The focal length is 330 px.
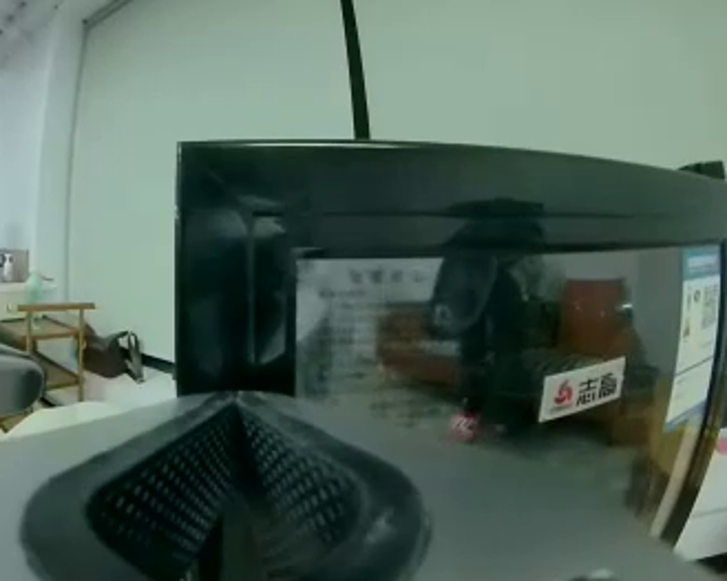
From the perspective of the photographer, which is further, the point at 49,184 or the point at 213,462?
the point at 49,184

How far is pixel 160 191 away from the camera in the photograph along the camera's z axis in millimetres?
1182

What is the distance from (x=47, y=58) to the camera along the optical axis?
3.295ft

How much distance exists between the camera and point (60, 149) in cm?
120.3

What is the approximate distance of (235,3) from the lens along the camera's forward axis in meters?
0.978

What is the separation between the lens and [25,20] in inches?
36.01

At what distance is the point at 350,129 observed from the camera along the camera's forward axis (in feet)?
3.317

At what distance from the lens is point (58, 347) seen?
1.217 meters

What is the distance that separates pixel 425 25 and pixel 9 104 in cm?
252.2

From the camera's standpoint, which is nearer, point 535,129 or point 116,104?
point 535,129

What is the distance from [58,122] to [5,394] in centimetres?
205.1

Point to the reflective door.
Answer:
(487, 290)

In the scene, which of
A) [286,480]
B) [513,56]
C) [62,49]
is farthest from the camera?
[62,49]

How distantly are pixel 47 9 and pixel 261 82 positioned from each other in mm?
1694

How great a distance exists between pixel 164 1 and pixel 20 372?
186.1 centimetres

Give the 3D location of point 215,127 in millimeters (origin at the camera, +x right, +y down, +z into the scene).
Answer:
(-543, -627, 1087)

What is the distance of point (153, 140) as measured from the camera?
115.3 cm

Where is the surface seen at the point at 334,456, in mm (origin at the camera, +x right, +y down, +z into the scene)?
(-5, 41, 82)
